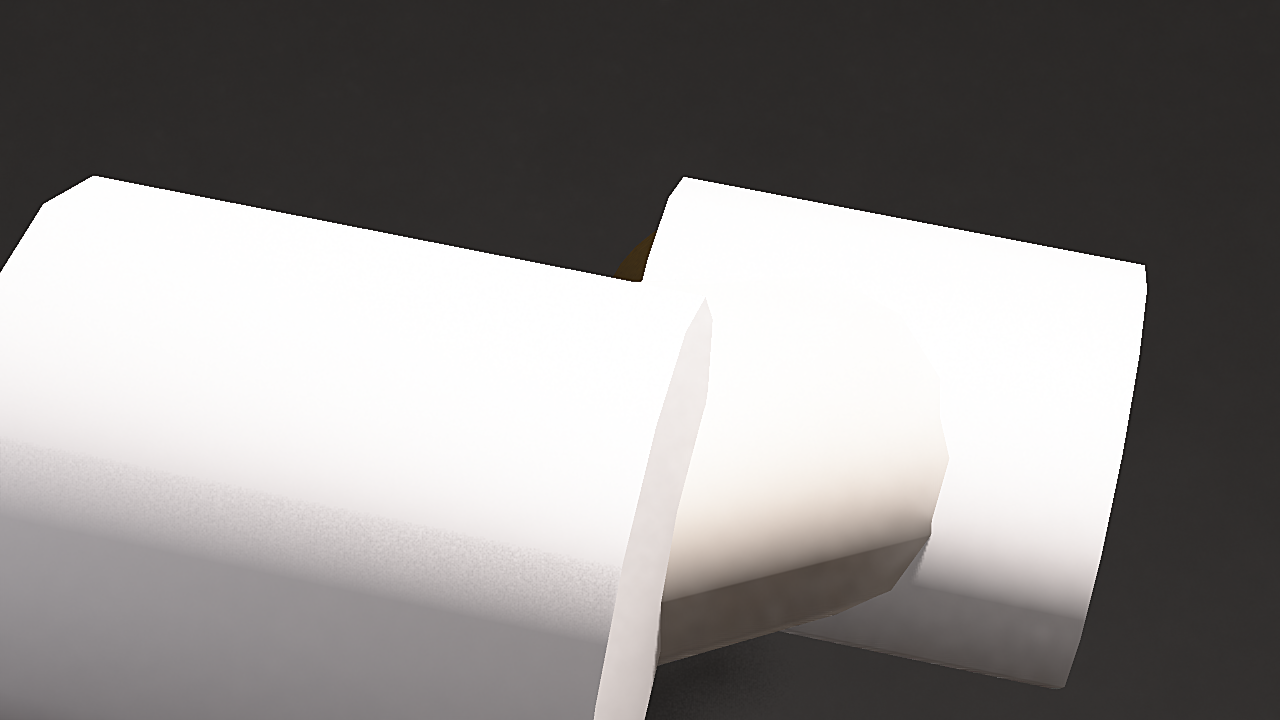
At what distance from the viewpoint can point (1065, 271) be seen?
0.626 meters

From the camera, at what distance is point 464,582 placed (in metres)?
0.427

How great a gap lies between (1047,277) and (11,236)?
0.911m

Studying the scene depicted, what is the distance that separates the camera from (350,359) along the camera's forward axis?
0.439m

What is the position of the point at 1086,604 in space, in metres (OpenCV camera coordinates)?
(0.105, 0.058, 0.605)

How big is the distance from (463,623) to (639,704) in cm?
8.6

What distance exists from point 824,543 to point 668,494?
0.090 meters

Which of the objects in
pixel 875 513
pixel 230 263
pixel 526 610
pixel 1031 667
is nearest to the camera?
pixel 526 610

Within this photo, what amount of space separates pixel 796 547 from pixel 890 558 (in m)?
0.052

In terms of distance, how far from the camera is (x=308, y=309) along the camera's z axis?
447 mm

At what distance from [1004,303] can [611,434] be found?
207 millimetres

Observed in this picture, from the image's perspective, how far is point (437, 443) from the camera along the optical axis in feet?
1.417

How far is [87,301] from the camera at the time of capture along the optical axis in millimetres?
445

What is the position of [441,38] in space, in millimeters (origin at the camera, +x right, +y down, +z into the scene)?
(-122, -198, 1579)

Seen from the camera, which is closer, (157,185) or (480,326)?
(480,326)

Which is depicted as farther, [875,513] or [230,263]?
[875,513]

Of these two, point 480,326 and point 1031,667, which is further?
point 1031,667

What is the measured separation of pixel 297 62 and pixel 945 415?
1.010 metres

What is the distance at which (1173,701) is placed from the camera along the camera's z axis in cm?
122.5

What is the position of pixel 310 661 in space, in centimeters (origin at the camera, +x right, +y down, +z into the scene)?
(-5.6, 5.1, 43.2)

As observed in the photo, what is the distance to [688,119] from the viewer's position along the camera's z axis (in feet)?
5.039

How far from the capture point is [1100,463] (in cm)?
59.6

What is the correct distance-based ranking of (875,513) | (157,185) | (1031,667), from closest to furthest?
1. (875,513)
2. (1031,667)
3. (157,185)
